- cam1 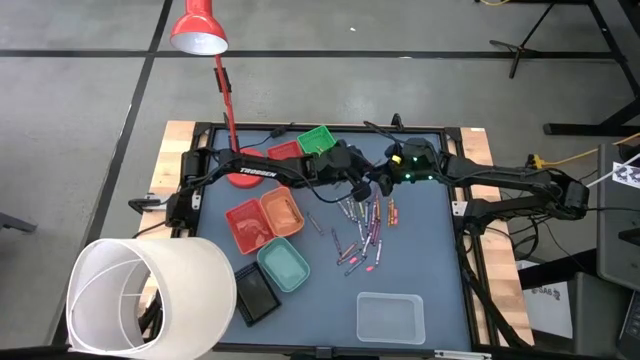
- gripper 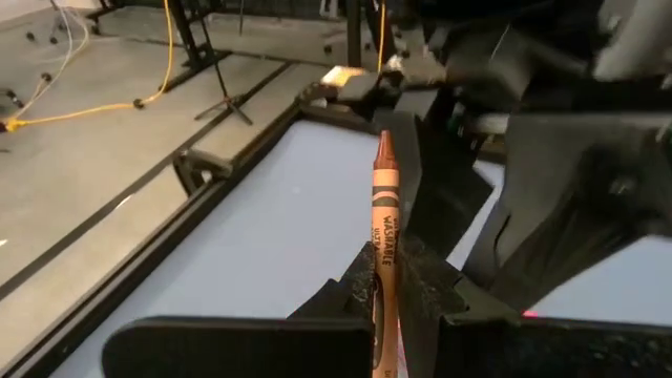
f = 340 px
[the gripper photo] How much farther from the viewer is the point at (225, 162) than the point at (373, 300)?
31.2cm
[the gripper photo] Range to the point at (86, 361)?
25.4cm
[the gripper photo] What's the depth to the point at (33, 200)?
168.4cm
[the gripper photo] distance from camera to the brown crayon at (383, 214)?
10.2cm
